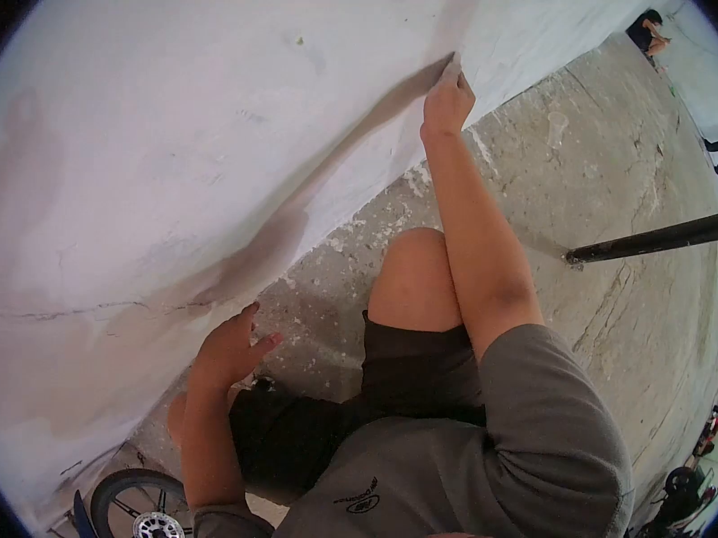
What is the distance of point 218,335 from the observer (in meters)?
0.340

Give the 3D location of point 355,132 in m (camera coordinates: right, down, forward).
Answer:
(-0.006, -0.186, 0.346)

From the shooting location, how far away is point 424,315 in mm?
320

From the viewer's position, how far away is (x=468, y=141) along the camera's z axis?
78.0 centimetres

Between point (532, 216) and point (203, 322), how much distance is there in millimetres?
985

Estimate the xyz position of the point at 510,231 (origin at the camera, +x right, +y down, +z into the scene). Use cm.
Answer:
(16.9, -4.3, 27.6)

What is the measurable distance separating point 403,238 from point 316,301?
44.7cm

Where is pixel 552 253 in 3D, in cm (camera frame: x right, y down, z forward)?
(65.0, -5.3, 76.7)

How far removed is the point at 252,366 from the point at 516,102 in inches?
45.79

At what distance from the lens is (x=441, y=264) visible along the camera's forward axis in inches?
12.39

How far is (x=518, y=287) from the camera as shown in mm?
256

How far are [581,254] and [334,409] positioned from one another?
843mm

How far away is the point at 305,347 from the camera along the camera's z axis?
28.32 inches

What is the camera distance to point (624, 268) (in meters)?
0.754

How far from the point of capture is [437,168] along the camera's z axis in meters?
0.312

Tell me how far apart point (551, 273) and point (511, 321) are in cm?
69.9

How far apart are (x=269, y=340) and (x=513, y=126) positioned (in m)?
1.031

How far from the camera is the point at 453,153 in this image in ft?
0.961
